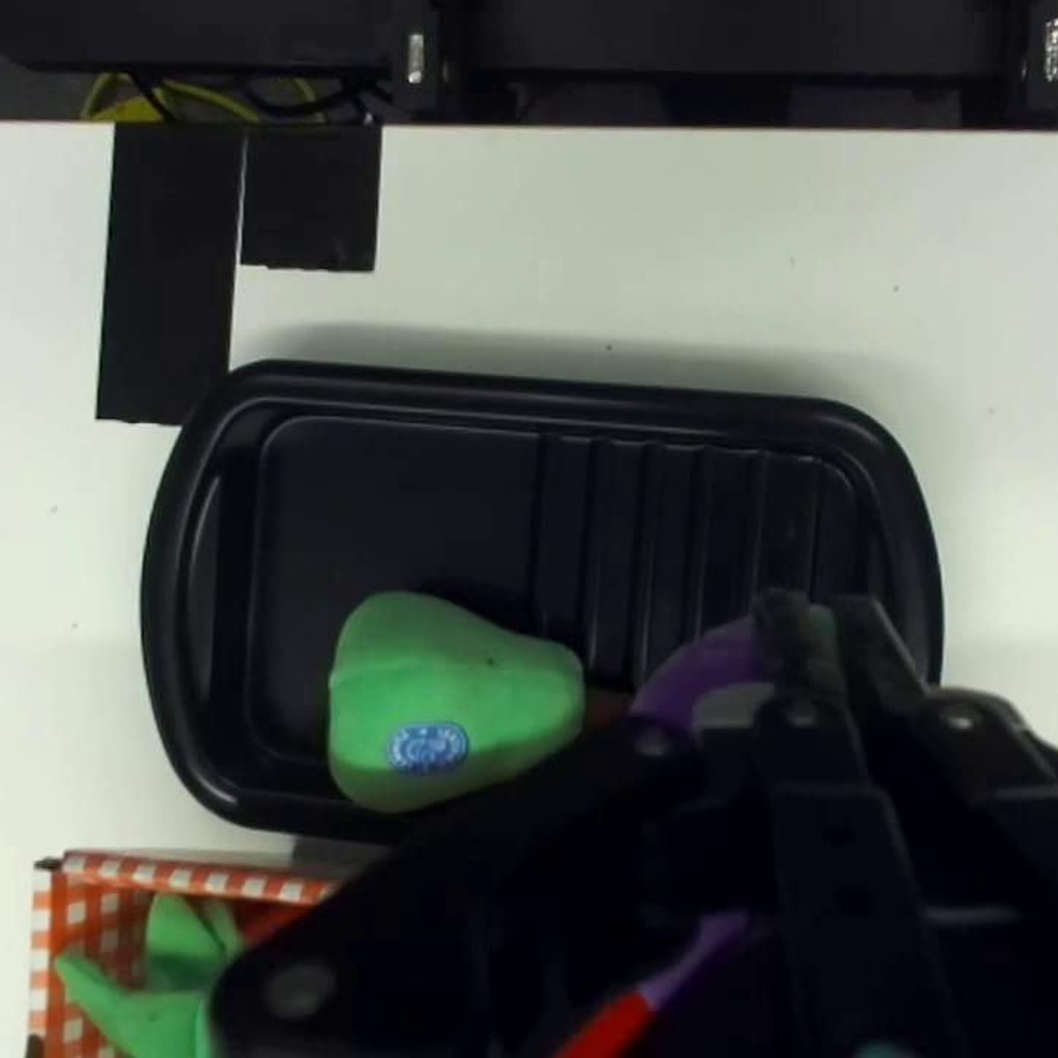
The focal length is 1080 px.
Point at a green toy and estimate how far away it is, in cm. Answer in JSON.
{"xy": [448, 706], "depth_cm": 31.1}
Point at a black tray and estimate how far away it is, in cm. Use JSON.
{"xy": [390, 492], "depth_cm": 37.6}
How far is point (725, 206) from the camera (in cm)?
35.8
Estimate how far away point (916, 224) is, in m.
0.349
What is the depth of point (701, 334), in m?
0.360
